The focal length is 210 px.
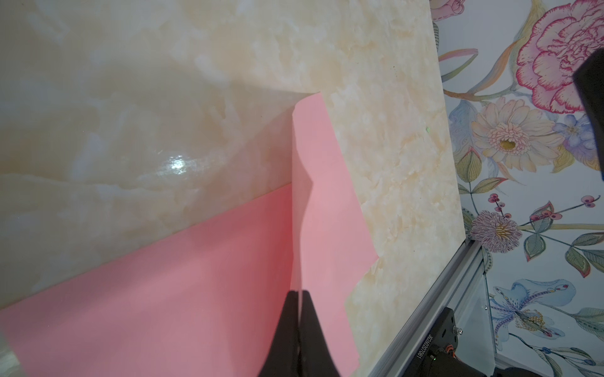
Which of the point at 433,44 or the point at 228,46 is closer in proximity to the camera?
the point at 228,46

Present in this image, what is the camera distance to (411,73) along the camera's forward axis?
32.4 centimetres

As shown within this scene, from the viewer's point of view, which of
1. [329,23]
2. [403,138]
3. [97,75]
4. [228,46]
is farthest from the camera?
[403,138]

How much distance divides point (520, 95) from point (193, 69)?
53.2 centimetres

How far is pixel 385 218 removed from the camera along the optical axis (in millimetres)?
270

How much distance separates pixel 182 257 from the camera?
0.14 meters

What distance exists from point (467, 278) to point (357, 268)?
34.9 cm

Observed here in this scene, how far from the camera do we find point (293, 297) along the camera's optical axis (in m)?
0.09

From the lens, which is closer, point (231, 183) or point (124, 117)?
point (124, 117)

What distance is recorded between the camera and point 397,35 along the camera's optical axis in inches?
11.94

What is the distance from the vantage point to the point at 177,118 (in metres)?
0.14

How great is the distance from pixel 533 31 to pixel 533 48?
25 millimetres

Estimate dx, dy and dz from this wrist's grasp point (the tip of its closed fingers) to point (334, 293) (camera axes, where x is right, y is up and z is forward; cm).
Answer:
(3.5, -5.2, 11.4)

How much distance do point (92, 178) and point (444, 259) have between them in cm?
46.2

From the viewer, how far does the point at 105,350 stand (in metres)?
0.11

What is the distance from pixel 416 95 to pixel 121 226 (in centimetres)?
38.5

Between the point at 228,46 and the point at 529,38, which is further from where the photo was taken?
the point at 529,38

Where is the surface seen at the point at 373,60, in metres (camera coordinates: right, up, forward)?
(0.094, 0.146, 0.267)

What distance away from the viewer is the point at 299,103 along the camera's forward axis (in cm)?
19.5

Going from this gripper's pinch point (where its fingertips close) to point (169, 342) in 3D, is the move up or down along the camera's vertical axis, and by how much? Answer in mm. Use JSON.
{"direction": "down", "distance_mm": 40}

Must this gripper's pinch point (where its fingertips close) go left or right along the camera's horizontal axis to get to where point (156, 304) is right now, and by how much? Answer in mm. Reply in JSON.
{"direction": "left", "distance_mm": 85}

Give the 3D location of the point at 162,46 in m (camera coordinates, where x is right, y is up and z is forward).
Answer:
(-0.087, 0.082, 0.134)

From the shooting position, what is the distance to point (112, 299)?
115 millimetres

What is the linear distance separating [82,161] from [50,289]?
0.06m

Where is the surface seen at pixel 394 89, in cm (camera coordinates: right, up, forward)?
(13.1, 12.2, 29.3)

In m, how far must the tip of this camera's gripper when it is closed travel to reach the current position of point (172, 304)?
0.09

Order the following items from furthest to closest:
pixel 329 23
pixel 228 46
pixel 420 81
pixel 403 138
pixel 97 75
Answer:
1. pixel 420 81
2. pixel 403 138
3. pixel 329 23
4. pixel 228 46
5. pixel 97 75
